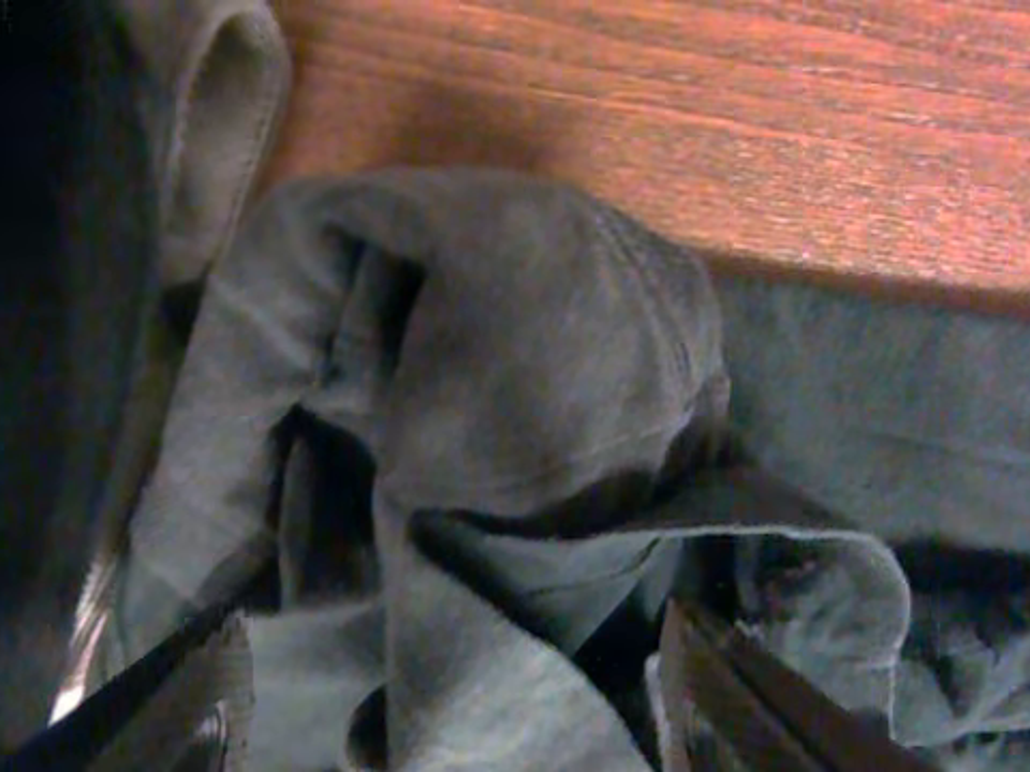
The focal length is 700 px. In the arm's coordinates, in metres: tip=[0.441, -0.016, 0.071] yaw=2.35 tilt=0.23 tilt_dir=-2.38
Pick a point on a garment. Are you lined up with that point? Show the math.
Garment: at (524, 429)
Spot straight below the gripper: (455, 568)
Offset right in the picture ≈ 0.010 m
Offset up in the picture ≈ 0.023 m
Picture right, in the arm's axes = (cos(yaw), sin(yaw)) = (cos(2.35), sin(2.35)) = (-0.703, 0.711)
Picture up, in the arm's axes = (-sin(yaw), cos(yaw)) = (-0.711, -0.703)
Move = offset right × picture right + offset up × picture up = 0.010 × (-0.703, 0.711) + 0.023 × (-0.711, -0.703) = (-0.023, -0.009) m
New position = tip + move = (0.441, -0.016) + (-0.023, -0.009) = (0.418, -0.025) m
Length of the move = √((-0.023)² + (-0.009)²) = 0.025 m
Lined up (within 0.02 m)? 0.025 ≥ 0.02, so no
